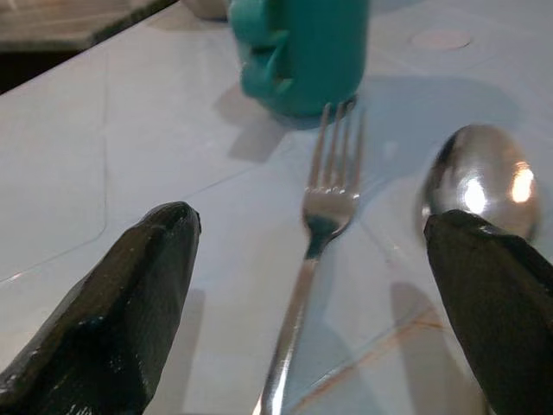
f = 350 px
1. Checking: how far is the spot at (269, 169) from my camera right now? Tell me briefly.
Estimated at 176 millimeters.
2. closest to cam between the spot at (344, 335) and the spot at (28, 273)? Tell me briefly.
Looks like the spot at (344, 335).
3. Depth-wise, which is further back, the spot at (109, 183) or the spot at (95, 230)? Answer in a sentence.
The spot at (109, 183) is further.
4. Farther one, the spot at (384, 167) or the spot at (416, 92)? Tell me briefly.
Looks like the spot at (416, 92).
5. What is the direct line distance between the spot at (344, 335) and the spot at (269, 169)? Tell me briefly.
About 92 millimeters.
